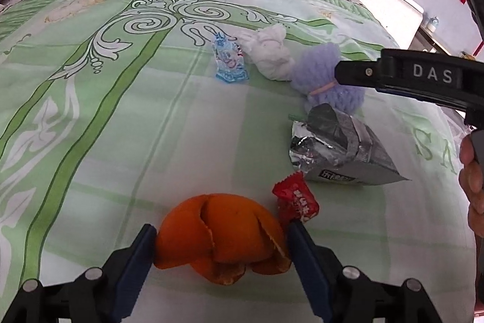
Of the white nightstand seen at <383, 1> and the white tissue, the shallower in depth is the white tissue.
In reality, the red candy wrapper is 2.0 cm wide.
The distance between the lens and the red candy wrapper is 11.8 cm.
